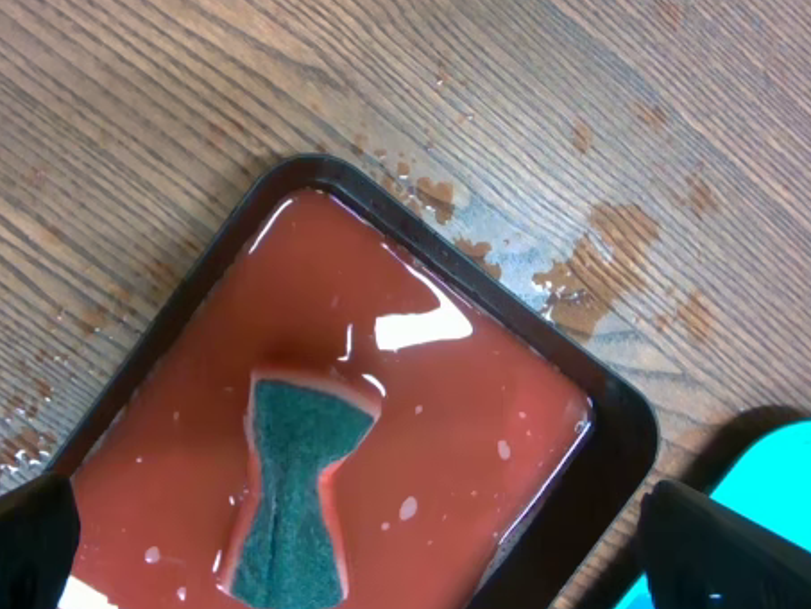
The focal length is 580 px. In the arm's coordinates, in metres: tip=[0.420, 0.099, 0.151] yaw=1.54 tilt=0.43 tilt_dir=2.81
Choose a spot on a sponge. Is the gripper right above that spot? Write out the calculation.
Sponge: at (312, 416)
Where the gripper would land: (309, 361)
Offset right in the image: about 0.001 m
Offset up in the image: about -0.017 m
Image right, in the arm's axes = (cos(yaw), sin(yaw)) = (cos(1.54), sin(1.54)) = (0.031, 1.000)
Image up, in the arm's axes = (-sin(yaw), cos(yaw)) = (-1.000, 0.031)
Move = offset right * image right + offset up * image up = 0.001 * (0.031, 1.000) + (-0.017) * (-1.000, 0.031) = (0.017, 0.000) m
New position = tip + move = (0.420, 0.099) + (0.017, 0.000) = (0.437, 0.099) m
Length of the move = sqrt(0.017^2 + 0.000^2) = 0.017 m
Lined up (within 0.02 m)? 0.017 < 0.02, so yes
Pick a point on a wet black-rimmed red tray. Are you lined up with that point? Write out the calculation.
Wet black-rimmed red tray: at (595, 486)
Where the gripper would land: (309, 361)
Offset right in the image: about 0.124 m
Offset up in the image: about -0.053 m
Image right, in the arm's axes = (cos(yaw), sin(yaw)) = (cos(1.54), sin(1.54)) = (0.031, 1.000)
Image up, in the arm's axes = (-sin(yaw), cos(yaw)) = (-1.000, 0.031)
Move = offset right * image right + offset up * image up = 0.124 * (0.031, 1.000) + (-0.053) * (-1.000, 0.031) = (0.057, 0.122) m
New position = tip + move = (0.420, 0.099) + (0.057, 0.122) = (0.477, 0.221) m
Length of the move = sqrt(0.057^2 + 0.122^2) = 0.135 m
Lined up (within 0.02 m)? 0.135 >= 0.02, so no
